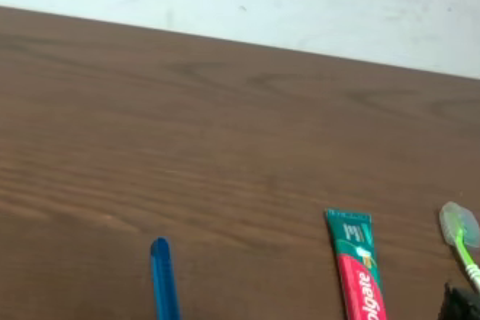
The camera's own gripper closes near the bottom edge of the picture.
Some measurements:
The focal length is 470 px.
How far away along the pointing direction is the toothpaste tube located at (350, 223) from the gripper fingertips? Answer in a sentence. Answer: The approach-axis offset between the TCP and the toothpaste tube is 21.2 cm.
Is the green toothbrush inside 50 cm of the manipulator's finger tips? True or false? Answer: true
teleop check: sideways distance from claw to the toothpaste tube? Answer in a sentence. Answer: The lateral move that lines the hand up with the toothpaste tube is 10.6 cm to the right.
